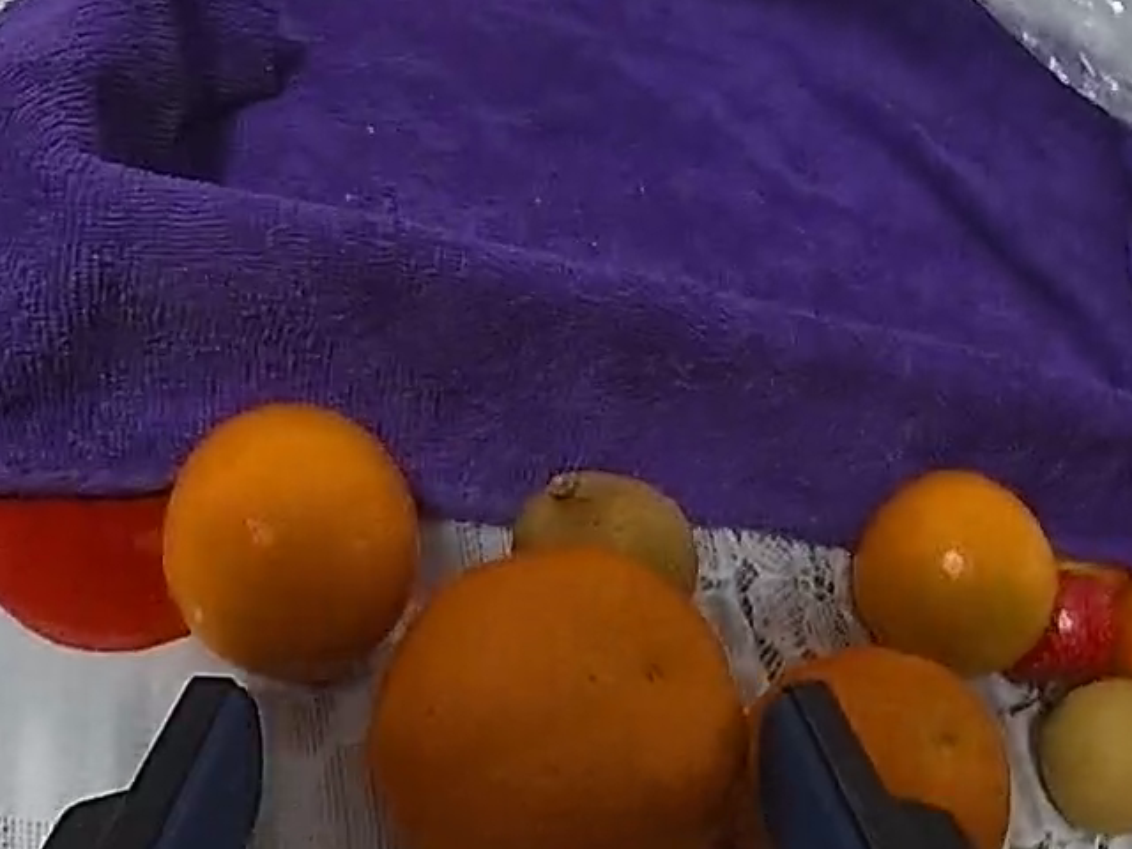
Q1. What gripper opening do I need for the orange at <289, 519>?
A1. About 2.9 cm

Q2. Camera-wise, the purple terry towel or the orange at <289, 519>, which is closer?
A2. The orange

